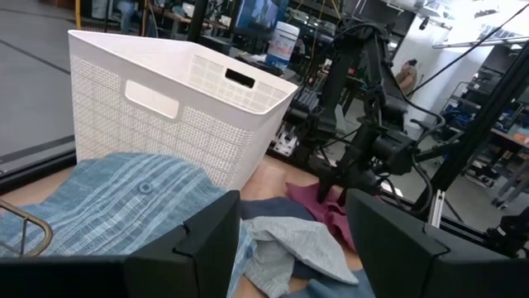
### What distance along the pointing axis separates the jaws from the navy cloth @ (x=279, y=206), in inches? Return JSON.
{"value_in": 14.2}

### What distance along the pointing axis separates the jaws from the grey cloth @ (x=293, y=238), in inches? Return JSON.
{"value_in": 9.1}

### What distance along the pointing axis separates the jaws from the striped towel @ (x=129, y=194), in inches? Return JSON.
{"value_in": 5.8}

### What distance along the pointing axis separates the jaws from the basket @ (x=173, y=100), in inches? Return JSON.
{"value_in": 10.1}

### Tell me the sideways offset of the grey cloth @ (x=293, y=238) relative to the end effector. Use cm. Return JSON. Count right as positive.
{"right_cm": 2.8}

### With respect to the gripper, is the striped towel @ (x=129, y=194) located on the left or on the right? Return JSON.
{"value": "left"}

